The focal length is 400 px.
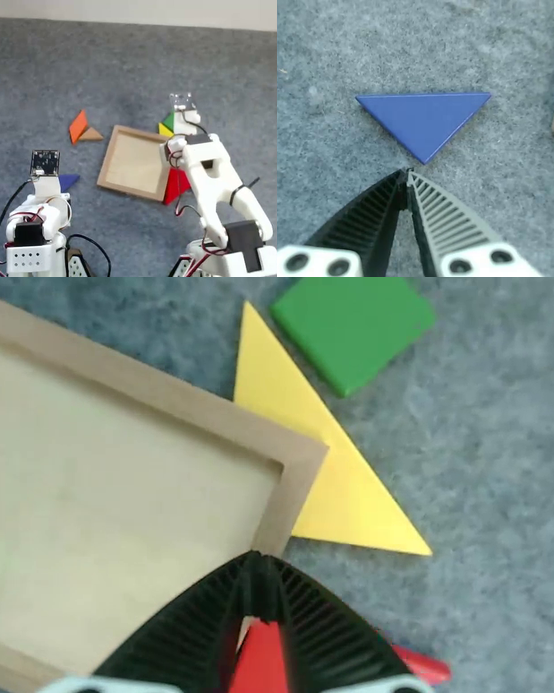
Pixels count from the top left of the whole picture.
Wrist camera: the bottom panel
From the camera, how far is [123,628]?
0.141 m

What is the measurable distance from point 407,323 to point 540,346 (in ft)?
0.145

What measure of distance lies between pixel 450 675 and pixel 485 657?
0.017 m

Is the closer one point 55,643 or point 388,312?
point 388,312

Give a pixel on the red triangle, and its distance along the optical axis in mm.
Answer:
(259,658), 133 mm

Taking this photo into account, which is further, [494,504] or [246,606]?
[494,504]

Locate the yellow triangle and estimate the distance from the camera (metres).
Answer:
[335,483], 0.124 metres

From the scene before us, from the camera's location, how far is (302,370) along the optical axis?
0.128m

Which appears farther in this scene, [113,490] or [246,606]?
[113,490]

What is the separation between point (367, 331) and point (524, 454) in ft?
0.210

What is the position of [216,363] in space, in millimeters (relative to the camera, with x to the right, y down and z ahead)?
(-19, -39, 130)

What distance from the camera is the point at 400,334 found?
4.58 inches

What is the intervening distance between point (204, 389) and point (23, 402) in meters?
0.057

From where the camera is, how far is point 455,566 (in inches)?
5.24

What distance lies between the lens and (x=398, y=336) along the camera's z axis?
0.117 metres

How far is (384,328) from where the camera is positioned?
0.116 metres

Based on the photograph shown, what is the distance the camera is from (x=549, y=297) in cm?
12.0

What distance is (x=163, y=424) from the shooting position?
0.423ft

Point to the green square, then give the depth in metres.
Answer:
(354, 318), 0.117 metres

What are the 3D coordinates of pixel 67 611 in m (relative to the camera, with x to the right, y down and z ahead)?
(-0.072, 0.044, 0.142)
